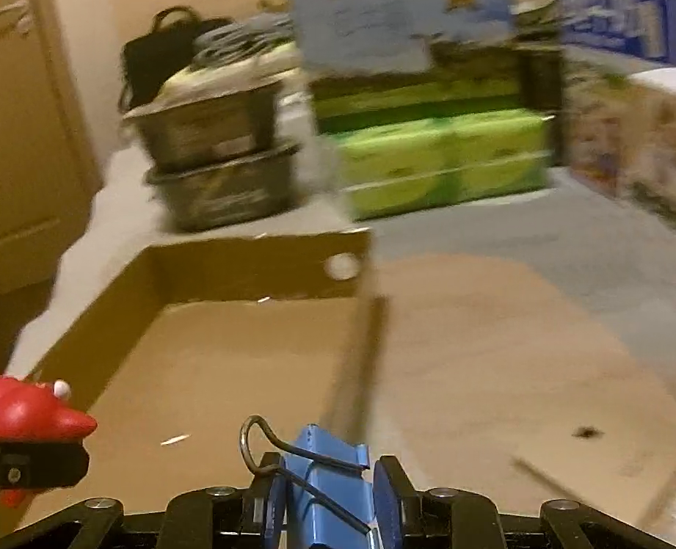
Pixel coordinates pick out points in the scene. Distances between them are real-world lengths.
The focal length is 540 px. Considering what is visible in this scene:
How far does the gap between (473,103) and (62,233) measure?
163.9cm

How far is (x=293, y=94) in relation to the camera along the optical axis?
2.217 ft

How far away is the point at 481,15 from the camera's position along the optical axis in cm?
61.0

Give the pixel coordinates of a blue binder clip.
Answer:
[327,508]

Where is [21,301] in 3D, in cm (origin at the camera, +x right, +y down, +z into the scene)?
(-116.0, 7.2, 177.9)

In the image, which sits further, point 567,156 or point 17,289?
point 17,289

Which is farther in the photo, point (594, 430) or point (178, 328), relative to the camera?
point (178, 328)

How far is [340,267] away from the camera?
47.2cm

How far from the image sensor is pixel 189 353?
437mm

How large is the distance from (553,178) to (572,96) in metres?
0.117

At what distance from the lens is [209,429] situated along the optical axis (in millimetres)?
356

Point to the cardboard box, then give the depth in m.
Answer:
(257, 270), 0.485 m

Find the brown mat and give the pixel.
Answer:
(514, 343)

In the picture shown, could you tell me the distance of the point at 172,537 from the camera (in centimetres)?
7.4

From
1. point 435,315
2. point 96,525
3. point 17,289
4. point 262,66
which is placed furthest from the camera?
point 17,289

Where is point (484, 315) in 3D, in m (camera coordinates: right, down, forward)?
(0.119, 0.032, 0.437)

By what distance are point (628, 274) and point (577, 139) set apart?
252 mm

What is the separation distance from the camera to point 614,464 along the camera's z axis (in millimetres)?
270

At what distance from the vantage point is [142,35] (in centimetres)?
152.6

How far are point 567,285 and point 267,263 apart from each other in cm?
26.7
